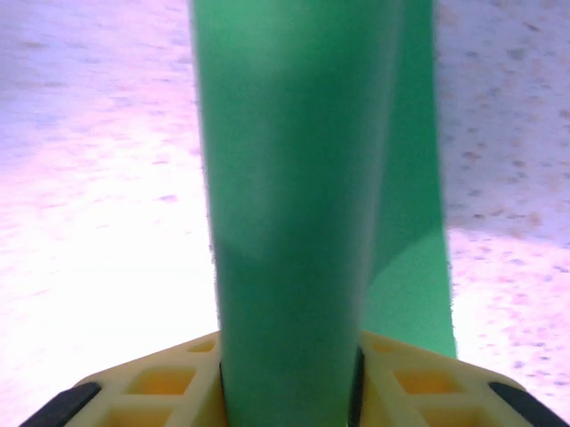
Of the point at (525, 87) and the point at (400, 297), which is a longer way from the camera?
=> point at (400, 297)
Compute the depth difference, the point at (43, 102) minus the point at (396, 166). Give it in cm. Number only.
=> 4.5
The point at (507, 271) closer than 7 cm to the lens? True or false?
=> false
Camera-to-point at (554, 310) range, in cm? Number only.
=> 12.0
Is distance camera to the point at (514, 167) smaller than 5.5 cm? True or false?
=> false
